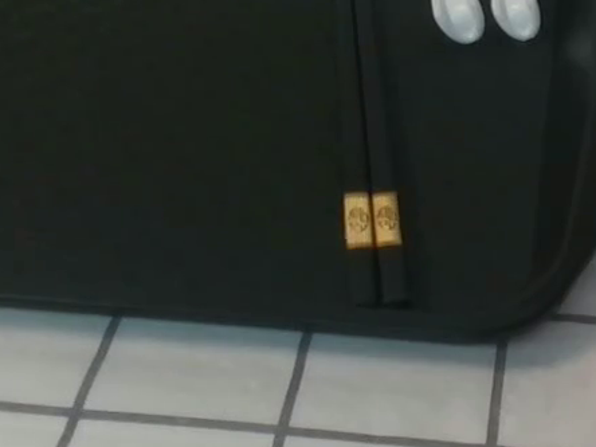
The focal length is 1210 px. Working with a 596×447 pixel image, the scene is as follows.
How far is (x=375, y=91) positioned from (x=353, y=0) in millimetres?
50

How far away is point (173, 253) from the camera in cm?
33.5

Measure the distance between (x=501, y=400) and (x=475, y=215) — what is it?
2.41 inches

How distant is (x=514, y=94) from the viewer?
0.36 m

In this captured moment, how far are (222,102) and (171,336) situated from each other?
8.9cm

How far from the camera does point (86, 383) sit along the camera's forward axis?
0.31 meters

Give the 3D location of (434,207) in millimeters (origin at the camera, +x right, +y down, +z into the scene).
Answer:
(38, -4, 336)

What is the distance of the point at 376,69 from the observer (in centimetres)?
37.9

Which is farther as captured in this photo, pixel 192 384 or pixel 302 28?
pixel 302 28

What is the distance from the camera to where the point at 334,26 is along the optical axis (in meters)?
0.40

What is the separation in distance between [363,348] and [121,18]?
0.16m

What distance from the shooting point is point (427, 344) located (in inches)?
12.04

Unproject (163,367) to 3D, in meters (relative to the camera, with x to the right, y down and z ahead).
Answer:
(-0.033, 0.035, 0.311)

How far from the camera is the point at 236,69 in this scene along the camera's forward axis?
0.39m

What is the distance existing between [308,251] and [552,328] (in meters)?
0.07

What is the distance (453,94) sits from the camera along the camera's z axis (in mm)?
368

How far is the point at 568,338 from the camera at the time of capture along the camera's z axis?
300mm

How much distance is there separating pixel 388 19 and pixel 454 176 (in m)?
0.08

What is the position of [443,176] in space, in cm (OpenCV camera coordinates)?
(4.1, -1.3, 34.4)

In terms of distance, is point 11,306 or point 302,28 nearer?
point 11,306
